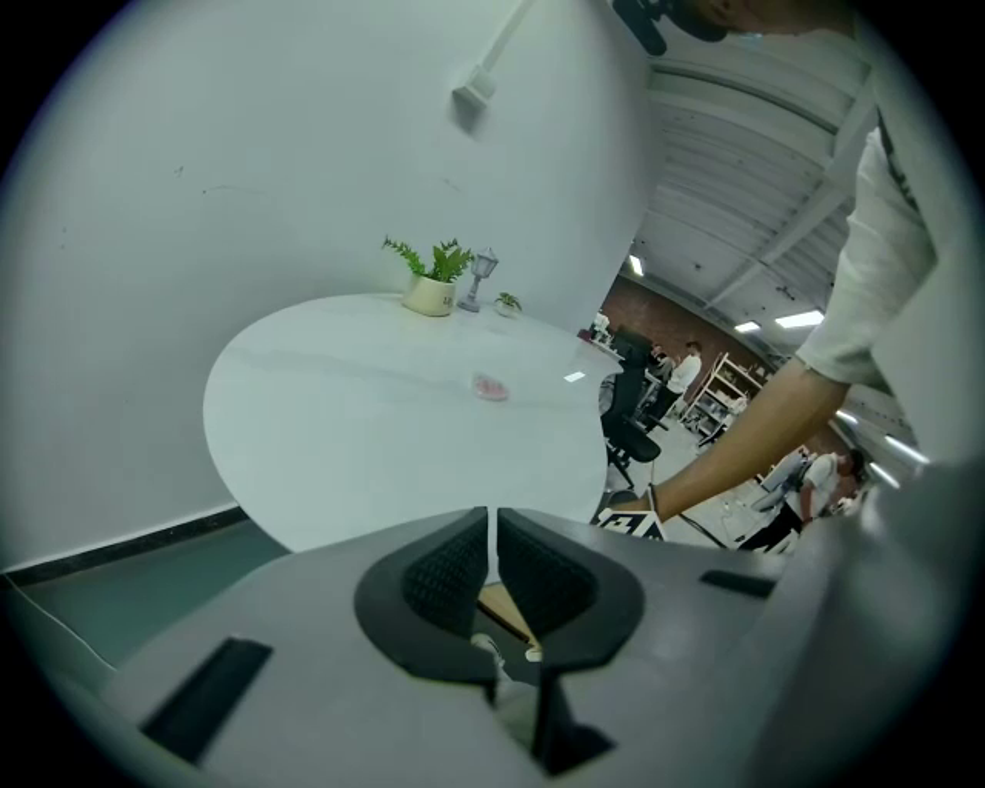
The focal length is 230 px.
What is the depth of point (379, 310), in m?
0.423
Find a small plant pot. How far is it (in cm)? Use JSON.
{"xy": [428, 296], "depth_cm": 47.0}
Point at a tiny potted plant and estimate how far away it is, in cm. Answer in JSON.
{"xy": [508, 305], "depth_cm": 77.3}
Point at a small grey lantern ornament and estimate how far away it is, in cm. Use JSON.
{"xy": [484, 263], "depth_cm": 60.8}
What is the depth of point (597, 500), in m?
0.211
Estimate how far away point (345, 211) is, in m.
0.365
